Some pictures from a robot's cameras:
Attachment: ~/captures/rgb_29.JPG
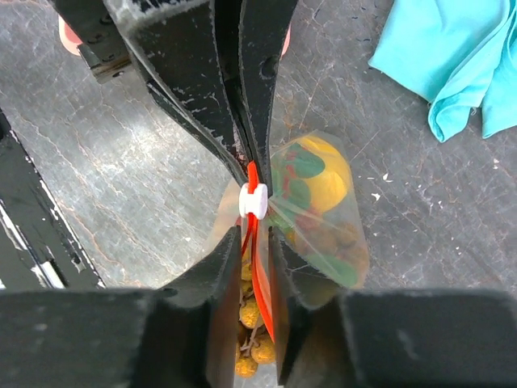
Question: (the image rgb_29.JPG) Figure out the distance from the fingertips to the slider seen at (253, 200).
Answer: 1.5 centimeters

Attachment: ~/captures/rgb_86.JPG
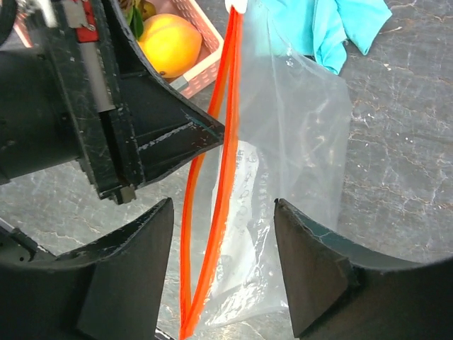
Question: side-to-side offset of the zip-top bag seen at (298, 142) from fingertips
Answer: right 10.3 centimeters

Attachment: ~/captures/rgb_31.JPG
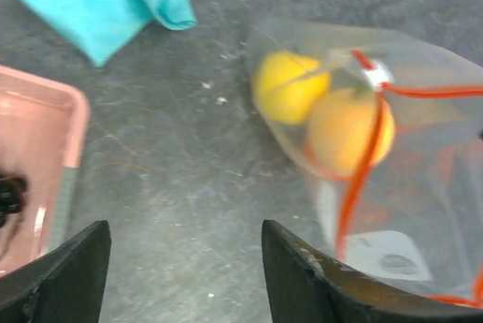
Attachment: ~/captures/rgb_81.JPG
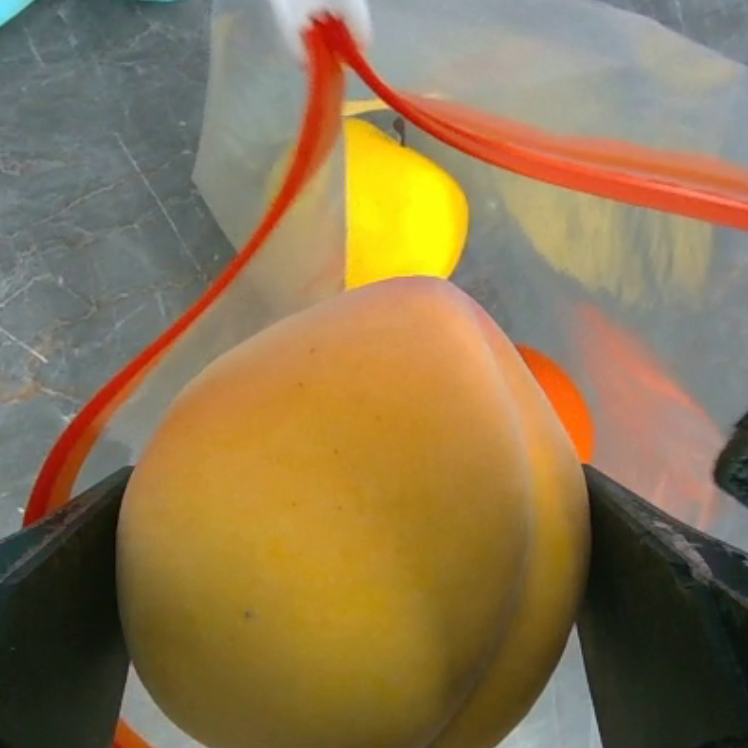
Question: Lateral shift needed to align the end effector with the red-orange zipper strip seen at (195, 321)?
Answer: left 6.6 centimeters

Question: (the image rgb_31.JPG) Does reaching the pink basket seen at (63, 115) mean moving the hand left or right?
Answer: left

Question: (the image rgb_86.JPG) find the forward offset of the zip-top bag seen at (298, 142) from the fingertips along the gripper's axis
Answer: 19.2 centimeters

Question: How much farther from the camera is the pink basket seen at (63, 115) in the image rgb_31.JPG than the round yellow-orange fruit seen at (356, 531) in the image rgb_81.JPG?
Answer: 27.1 centimeters

